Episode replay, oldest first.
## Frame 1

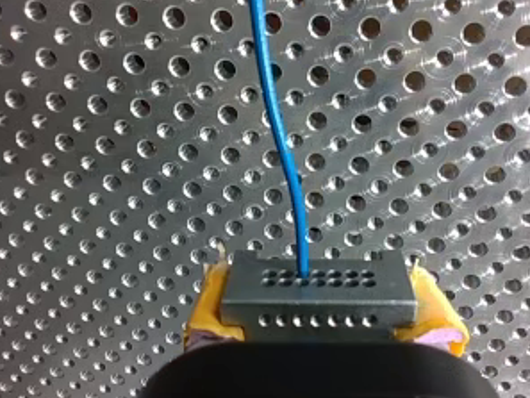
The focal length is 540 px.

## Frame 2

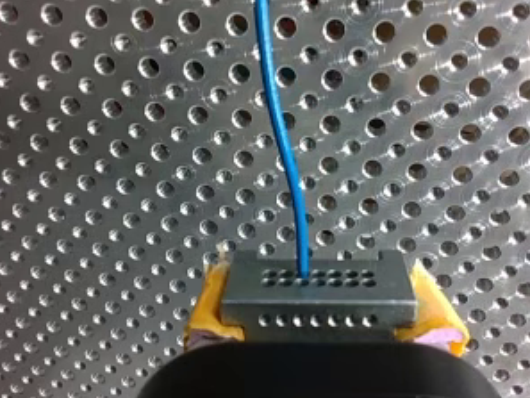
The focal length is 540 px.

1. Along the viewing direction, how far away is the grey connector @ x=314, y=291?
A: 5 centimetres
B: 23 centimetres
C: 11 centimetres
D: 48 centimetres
C
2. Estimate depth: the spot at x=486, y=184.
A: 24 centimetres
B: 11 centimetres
A
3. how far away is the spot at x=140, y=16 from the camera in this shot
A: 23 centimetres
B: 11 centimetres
A
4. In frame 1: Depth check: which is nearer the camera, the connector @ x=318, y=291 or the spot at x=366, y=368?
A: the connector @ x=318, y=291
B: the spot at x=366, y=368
B
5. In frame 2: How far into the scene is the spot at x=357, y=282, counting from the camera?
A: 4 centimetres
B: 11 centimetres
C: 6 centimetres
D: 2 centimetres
B
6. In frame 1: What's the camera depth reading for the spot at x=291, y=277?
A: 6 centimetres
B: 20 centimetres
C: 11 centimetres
C
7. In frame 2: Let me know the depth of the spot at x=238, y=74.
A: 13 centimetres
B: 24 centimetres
B
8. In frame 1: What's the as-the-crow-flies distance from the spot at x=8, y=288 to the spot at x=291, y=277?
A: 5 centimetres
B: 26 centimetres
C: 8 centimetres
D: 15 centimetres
B
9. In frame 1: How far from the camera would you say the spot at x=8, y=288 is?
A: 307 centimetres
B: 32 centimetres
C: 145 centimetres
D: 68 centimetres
B
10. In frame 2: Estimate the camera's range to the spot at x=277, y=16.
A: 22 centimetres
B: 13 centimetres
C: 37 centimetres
A
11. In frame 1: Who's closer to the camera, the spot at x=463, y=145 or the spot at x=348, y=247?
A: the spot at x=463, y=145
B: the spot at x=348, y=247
A
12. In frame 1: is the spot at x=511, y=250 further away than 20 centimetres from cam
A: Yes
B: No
A
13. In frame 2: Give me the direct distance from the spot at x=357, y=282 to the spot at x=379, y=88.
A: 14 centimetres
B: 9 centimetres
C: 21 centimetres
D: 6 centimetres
A
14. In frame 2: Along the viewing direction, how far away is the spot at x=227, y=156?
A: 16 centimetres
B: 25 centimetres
B
